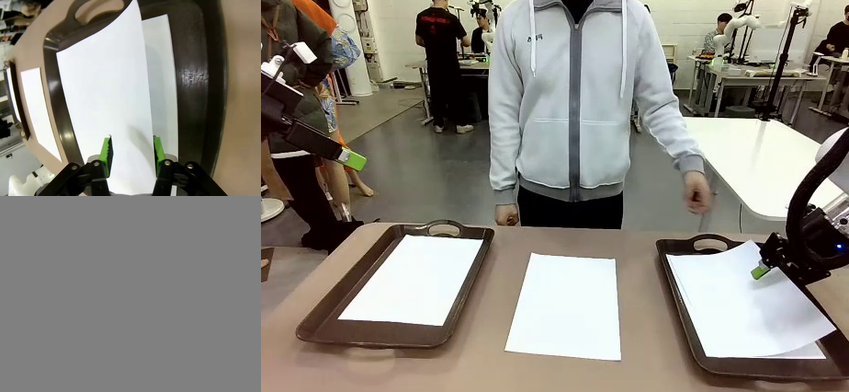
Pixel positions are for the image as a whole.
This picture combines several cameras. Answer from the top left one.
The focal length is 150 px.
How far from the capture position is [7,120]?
9.620 ft

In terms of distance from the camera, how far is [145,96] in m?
0.165

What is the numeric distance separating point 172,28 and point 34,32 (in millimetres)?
369

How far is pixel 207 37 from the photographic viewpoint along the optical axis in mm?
112

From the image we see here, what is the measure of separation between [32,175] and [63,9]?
0.967 metres

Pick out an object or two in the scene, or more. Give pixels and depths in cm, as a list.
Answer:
- top sheet (106, 82): 19.3 cm

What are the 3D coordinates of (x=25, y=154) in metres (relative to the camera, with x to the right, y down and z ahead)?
(-3.242, 1.584, 3.464)

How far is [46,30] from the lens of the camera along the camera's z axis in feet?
0.875

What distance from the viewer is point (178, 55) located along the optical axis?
0.135 metres

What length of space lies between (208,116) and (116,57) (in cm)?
12.5

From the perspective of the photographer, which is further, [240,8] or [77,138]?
[77,138]

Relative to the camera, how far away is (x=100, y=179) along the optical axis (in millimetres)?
83

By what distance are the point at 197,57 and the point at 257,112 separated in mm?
82

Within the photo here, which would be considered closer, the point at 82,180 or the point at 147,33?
the point at 82,180

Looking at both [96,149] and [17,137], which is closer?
[96,149]

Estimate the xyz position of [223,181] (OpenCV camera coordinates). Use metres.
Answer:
(0.115, 0.100, 0.140)

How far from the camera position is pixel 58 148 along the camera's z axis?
39.1 centimetres

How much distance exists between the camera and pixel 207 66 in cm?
12.1
